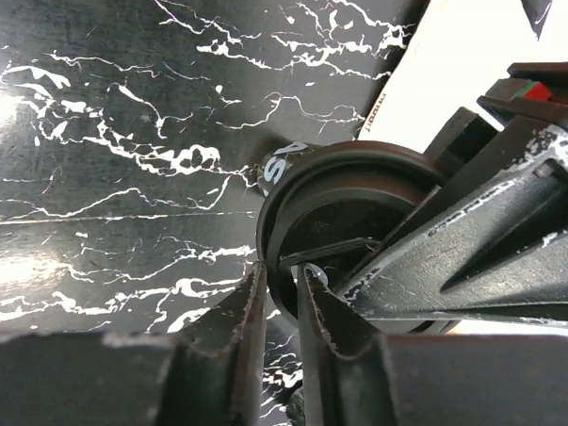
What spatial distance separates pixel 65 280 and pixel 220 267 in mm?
139

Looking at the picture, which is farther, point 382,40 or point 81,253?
point 382,40

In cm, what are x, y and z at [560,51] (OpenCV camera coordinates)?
(40.3, -23.5, 53.3)

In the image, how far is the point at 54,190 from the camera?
27.3 cm

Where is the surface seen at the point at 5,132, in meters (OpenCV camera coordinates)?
(-0.186, -0.054, 0.246)

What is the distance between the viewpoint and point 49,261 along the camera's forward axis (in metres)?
0.288

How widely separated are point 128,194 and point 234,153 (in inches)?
3.91

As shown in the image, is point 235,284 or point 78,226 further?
point 235,284

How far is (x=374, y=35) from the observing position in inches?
15.10

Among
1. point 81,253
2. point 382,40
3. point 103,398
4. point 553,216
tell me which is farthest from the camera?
point 382,40

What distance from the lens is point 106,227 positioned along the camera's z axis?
303 mm

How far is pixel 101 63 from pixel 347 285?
243 mm

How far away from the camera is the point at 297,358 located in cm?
50.0

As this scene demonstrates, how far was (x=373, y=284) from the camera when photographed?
11.9 cm

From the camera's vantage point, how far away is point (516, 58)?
46.8cm

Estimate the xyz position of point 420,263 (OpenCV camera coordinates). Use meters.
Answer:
(0.042, 0.015, 0.112)

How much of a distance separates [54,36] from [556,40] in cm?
63.8

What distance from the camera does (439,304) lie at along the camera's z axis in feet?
0.385

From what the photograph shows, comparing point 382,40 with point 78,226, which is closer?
point 78,226

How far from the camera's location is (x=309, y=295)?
10.3 cm

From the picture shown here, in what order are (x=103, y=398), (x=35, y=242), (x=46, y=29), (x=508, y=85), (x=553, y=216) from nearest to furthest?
(x=103, y=398)
(x=553, y=216)
(x=508, y=85)
(x=46, y=29)
(x=35, y=242)

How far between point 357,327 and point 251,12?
30.0cm

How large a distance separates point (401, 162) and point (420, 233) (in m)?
0.033
